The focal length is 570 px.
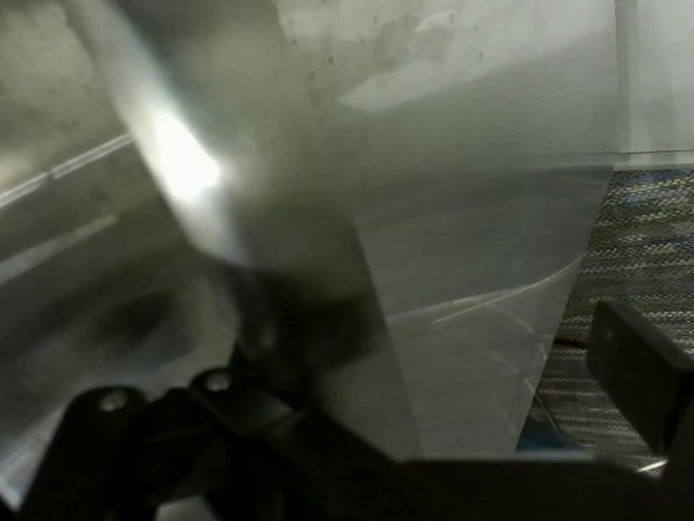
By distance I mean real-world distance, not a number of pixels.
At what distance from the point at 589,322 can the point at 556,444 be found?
1.450 ft

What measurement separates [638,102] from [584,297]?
361mm

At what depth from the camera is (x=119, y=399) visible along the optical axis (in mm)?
106

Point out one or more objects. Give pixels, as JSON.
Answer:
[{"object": "shiny bar handle", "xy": [183, 162]}]

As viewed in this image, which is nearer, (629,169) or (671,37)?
(671,37)

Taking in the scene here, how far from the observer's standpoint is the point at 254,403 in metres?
0.108

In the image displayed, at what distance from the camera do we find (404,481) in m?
0.083

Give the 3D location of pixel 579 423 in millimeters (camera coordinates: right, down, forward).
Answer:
(479, 337, 1201)

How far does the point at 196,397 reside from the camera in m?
0.112

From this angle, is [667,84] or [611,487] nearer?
[611,487]

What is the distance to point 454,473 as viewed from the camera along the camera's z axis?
9.4 cm

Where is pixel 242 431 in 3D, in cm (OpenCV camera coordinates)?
(-1.8, 3.0, 10.0)

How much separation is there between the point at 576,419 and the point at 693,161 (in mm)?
607

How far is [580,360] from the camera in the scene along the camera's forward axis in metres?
1.099

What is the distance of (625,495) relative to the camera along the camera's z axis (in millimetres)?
89

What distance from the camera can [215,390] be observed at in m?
0.112
